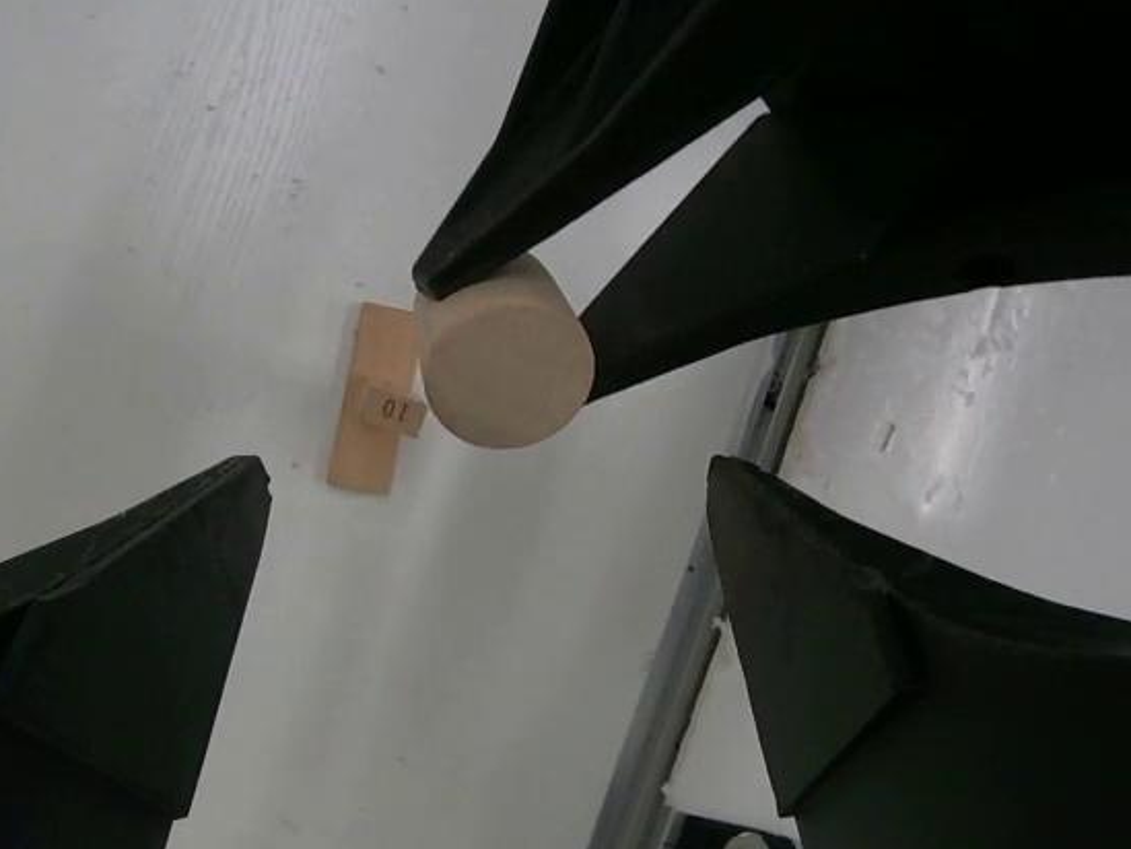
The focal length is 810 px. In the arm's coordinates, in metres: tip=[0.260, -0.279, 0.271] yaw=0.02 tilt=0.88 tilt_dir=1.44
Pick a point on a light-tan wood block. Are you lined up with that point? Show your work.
Light-tan wood block: at (503, 345)
Going straight down, the gripper lands at: (406, 407)
Error right in the image ≈ 0.002 m
Error up in the image ≈ 0.024 m
Image right, in the arm's axes = (cos(yaw), sin(yaw)) = (cos(0.02), sin(0.02)) = (1.000, 0.020)
Image up, in the arm's axes = (-sin(yaw), cos(yaw)) = (-0.020, 1.000)
Move = error right × image right + error up × image up = 0.002 × (1.000, 0.020) + 0.024 × (-0.020, 1.000) = (0.002, 0.024) m
New position = tip + move = (0.260, -0.279) + (0.002, 0.024) = (0.262, -0.255) m
Length of the move = √(0.002² + 0.024²) = 0.024 m
Lined up (within 0.02 m)? 0.024 ≥ 0.02, so no
